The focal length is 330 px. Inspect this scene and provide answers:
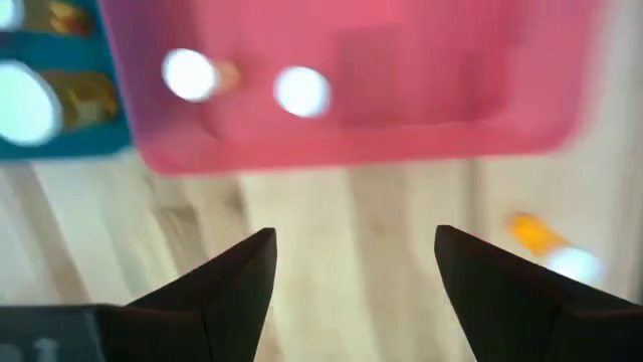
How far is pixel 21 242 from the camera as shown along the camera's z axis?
294mm

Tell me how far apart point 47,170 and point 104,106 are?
0.097 m

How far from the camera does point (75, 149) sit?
0.195 meters

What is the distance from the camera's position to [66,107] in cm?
19.3

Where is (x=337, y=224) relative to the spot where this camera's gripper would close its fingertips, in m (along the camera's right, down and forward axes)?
(0.000, 0.014, 0.159)

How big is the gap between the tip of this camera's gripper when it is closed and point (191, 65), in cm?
13.1

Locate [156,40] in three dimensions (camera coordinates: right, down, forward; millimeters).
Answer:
(-115, -98, 220)

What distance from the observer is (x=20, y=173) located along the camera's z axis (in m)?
0.272

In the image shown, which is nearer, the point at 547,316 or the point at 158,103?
the point at 547,316

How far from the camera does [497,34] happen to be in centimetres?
21.8

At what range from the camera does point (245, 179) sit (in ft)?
0.857

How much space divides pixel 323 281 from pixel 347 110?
0.149 meters

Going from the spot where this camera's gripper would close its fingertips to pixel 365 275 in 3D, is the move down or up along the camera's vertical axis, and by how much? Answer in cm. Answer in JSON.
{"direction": "down", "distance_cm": 5.9}

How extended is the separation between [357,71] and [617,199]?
22.4 cm

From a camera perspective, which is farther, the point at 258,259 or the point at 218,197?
the point at 218,197

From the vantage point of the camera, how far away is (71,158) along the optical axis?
0.623 feet

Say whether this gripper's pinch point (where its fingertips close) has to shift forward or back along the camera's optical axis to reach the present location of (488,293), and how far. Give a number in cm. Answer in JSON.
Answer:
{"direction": "back", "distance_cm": 3.4}

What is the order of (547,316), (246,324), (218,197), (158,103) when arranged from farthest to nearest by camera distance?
(218,197)
(158,103)
(246,324)
(547,316)

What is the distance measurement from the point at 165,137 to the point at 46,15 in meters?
0.099

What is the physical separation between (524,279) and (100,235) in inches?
12.86

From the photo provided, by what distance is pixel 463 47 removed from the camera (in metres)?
0.222

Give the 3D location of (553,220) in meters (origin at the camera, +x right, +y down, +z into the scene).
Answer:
(0.183, 0.029, 0.257)

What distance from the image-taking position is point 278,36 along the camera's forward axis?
227mm

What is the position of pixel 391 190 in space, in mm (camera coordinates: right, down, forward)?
(53, 5, 257)

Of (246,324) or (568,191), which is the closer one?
(246,324)

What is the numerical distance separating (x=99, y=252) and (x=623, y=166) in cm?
43.7

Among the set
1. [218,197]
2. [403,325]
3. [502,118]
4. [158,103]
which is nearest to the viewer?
[158,103]
